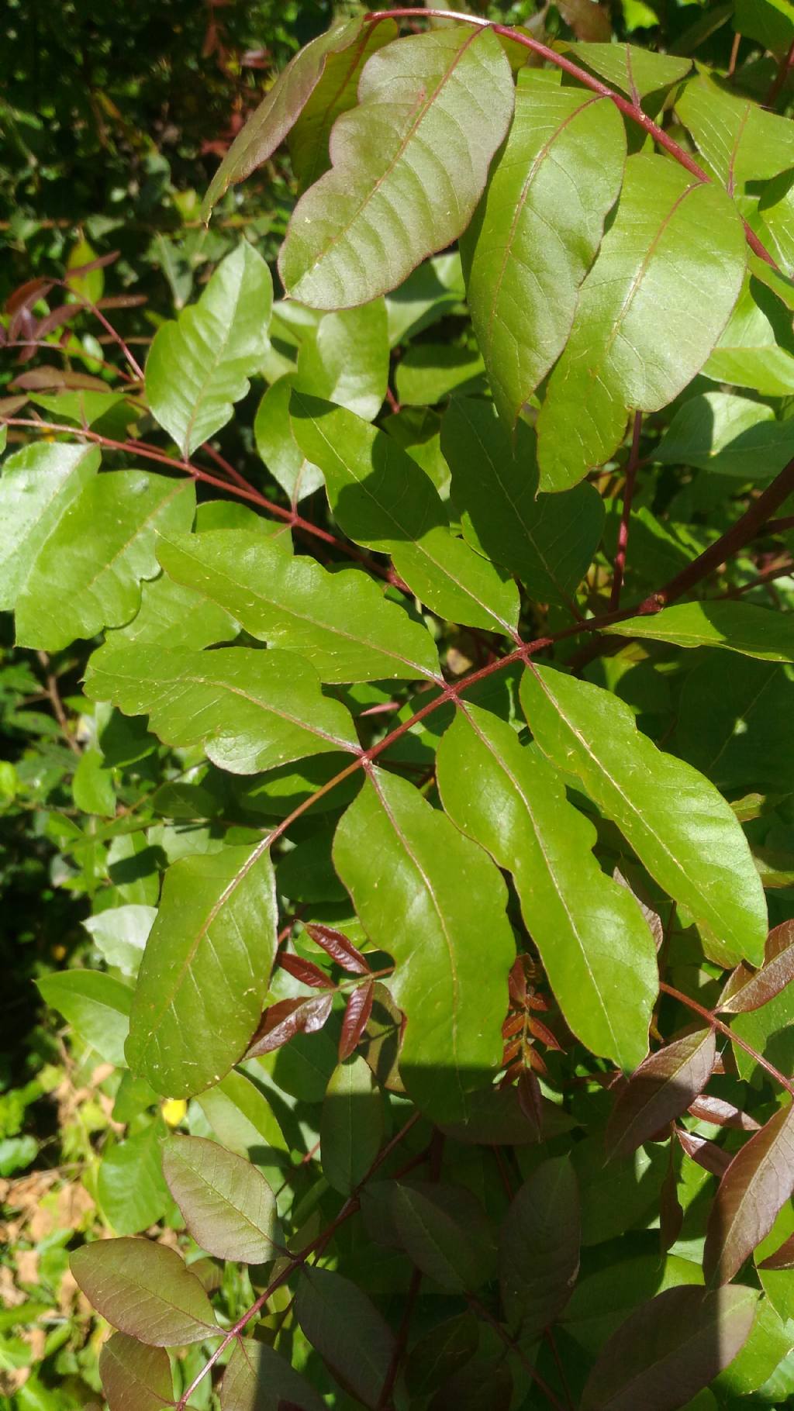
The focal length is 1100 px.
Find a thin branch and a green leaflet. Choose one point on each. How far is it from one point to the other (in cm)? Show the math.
Thin branch: at (585, 84), depth ≈ 24.1 cm
Green leaflet: at (553, 882), depth ≈ 24.6 cm
Gap in the image plane ≈ 17.6 cm
Depth gap = 24.6 - 24.1 = 0.5 cm
Distance = √(gap in the image plane² + depth gap²) = √(17.6² + 0.5²) = 17.6 cm
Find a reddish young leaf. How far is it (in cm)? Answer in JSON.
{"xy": [661, 1091], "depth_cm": 25.6}
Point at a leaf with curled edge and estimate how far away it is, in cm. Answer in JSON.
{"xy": [654, 807], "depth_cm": 25.1}
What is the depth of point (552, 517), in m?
0.317
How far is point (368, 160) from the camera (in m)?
0.212
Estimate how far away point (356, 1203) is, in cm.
30.1
